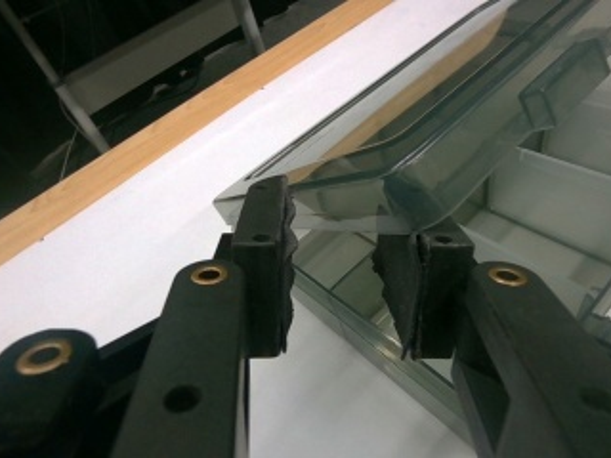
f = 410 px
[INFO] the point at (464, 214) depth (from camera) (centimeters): 20.1
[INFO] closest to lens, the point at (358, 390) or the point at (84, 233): point at (358, 390)
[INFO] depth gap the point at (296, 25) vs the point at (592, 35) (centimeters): 205.8
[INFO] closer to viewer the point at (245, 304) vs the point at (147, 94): point at (245, 304)
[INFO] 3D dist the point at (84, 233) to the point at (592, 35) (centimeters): 28.1
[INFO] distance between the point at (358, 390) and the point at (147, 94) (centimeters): 211.5
